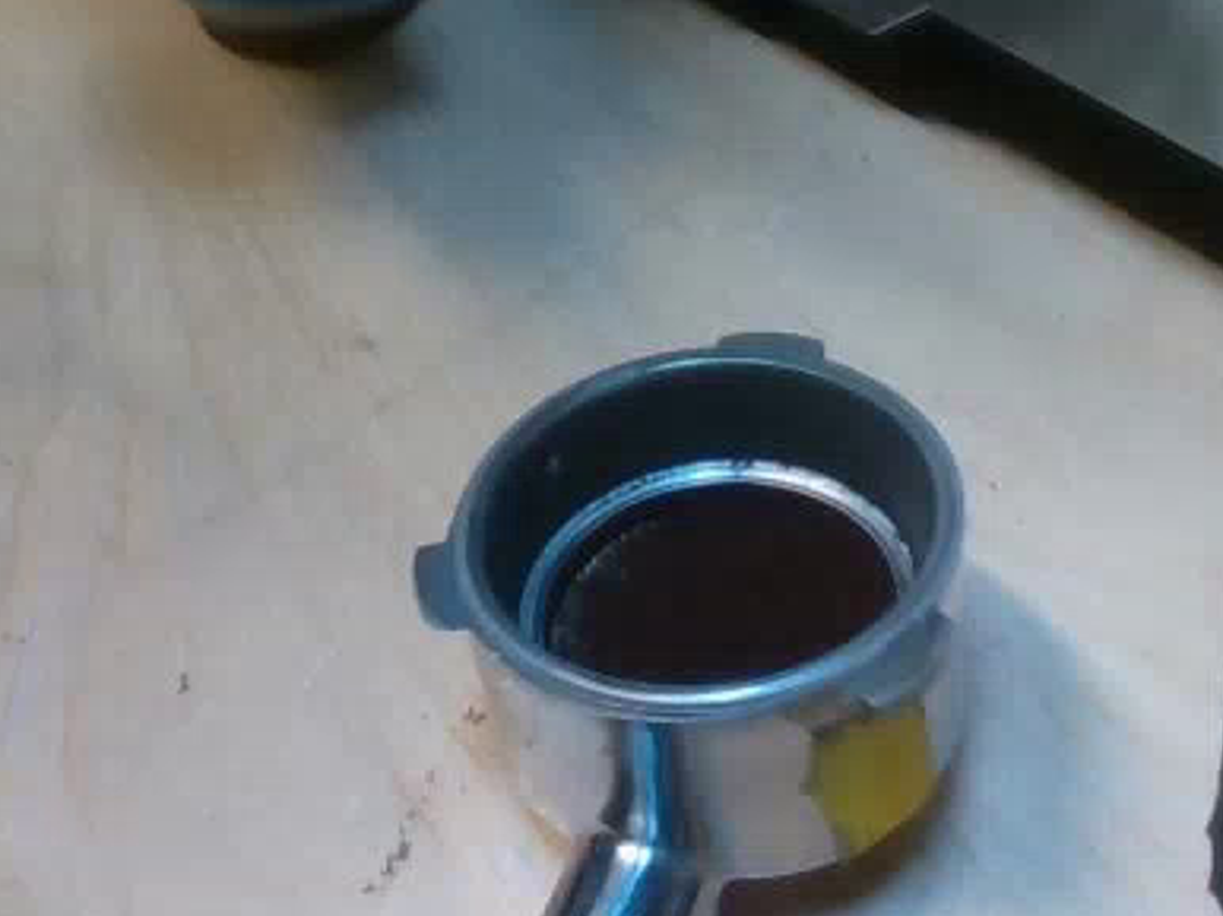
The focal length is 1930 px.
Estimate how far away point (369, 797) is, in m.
0.248
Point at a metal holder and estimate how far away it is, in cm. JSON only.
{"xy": [695, 565], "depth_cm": 23.8}
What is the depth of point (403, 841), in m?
0.243
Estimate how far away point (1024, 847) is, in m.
0.234
